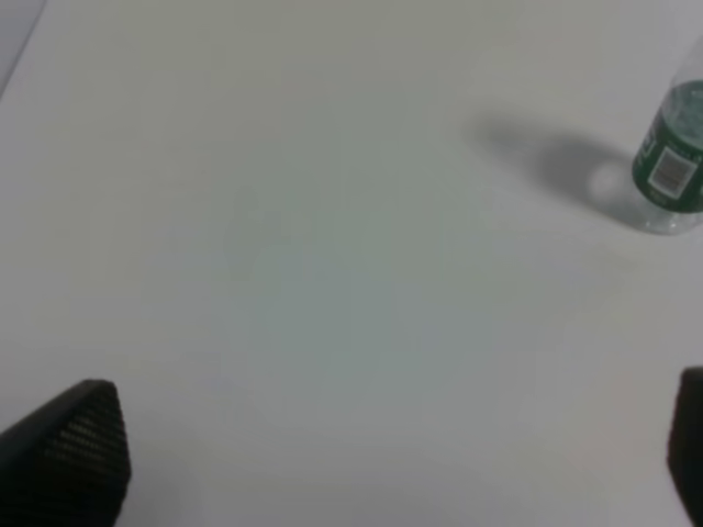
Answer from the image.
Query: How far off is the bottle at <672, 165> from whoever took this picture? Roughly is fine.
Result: 37 cm
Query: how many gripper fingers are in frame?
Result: Two
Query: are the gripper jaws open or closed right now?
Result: The jaws are open, with a wide gap between them.
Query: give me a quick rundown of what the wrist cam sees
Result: A mostly empty pale tabletop, with a clear plastic bottle with a green label partly cut off at the right edge. The bottle casts a soft shadow to its left. Dark gripper fingers show in the two lower corners.
